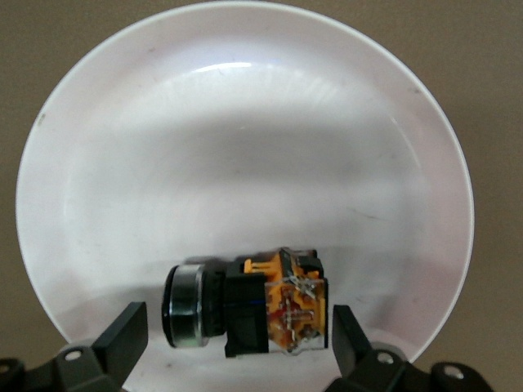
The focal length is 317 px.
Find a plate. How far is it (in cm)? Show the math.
Position in the image: (246, 122)
Opposite edges: (16, 196), (472, 196)
Size in the image = 472 - 16 = 456 px
Actual size ≈ 17.8 cm
Depth = focal length · actual size / size in the image = 317 · 17.8 / 456 = 12.4 cm
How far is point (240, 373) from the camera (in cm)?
16.6
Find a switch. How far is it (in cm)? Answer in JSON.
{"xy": [249, 308], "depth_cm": 12.4}
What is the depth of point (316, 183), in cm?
13.9
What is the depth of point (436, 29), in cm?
12.2
